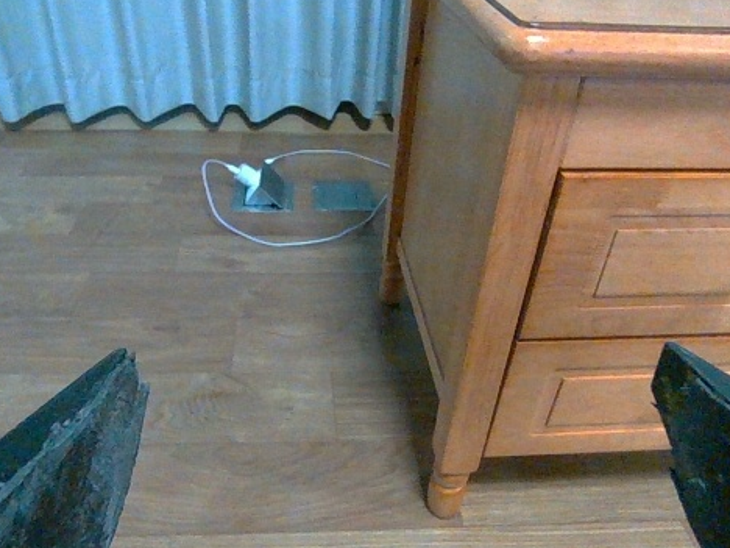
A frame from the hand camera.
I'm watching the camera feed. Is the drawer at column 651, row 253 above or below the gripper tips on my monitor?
The drawer at column 651, row 253 appears above the gripper tips in the shot.

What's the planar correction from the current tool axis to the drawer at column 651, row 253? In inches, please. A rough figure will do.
The gripper should go 9 inches to the right and 7 inches down.

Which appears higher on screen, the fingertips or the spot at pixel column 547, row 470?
In the image, the fingertips appear higher than the spot at pixel column 547, row 470.

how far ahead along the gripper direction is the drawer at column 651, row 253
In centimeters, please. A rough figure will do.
It's 32 centimeters.

